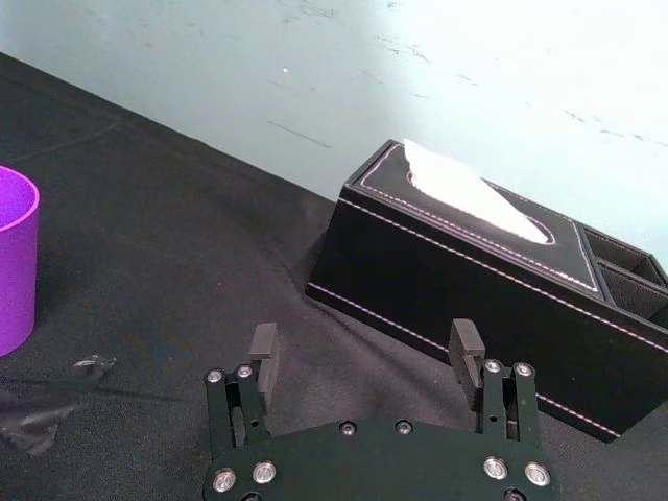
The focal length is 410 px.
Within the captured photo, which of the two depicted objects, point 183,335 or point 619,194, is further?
point 619,194

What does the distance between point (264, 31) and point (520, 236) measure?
544 mm

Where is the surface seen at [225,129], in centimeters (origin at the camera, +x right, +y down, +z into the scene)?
(-20.4, -23.1, 74.4)

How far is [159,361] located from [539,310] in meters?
0.227

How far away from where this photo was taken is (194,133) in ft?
2.528

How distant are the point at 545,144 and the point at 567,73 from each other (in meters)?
0.094

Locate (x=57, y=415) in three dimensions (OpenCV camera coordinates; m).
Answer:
(-0.131, 0.074, 0.190)

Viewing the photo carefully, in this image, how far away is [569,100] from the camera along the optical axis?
541 mm

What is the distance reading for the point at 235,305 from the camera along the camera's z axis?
0.280m

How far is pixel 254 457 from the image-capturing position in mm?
120

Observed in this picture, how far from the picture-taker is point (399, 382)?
270 millimetres

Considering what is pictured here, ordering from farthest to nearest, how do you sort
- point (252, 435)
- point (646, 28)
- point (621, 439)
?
point (646, 28), point (621, 439), point (252, 435)

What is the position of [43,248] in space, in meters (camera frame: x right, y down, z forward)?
(-0.193, -0.005, 0.266)

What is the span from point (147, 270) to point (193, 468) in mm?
141

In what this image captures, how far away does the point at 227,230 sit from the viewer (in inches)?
13.56

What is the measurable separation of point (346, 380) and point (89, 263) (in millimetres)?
184

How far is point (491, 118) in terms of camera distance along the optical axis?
1.915 ft

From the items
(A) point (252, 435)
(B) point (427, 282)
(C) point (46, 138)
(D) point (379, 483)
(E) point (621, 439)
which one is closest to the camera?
(D) point (379, 483)

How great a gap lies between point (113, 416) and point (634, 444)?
34.0 cm

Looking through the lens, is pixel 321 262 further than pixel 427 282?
Yes

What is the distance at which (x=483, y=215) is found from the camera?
0.921 feet

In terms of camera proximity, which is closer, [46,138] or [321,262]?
[321,262]

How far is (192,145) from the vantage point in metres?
0.445
